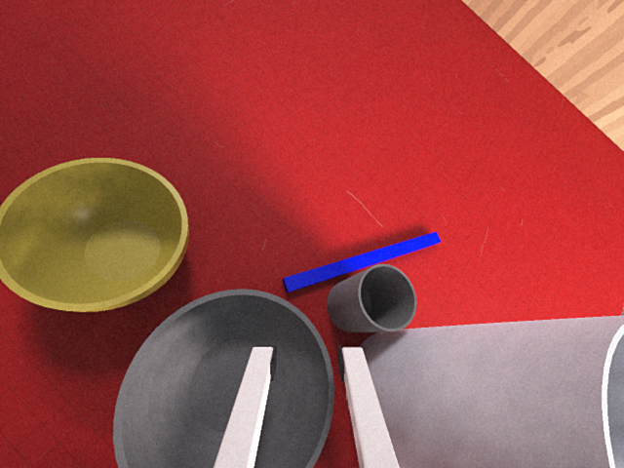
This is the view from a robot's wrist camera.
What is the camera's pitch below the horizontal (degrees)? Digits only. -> 63
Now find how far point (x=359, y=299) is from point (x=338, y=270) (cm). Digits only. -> 5.8
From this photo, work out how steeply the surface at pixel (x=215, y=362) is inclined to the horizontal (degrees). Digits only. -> 0
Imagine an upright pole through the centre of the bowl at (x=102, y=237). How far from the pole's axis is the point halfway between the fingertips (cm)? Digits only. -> 13.2
